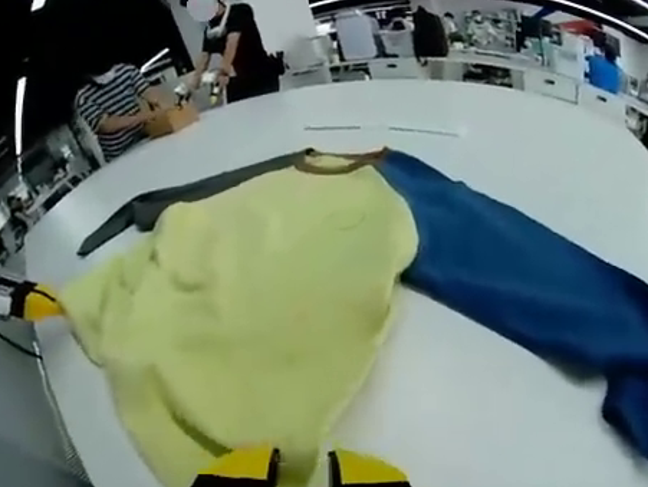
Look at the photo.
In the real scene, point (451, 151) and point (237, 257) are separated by 0.30m, point to point.
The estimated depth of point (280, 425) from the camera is 0.13m.
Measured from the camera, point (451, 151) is 0.36m away.
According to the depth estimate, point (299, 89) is 1.10m from the camera.
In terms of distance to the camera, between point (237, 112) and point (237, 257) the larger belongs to point (237, 112).
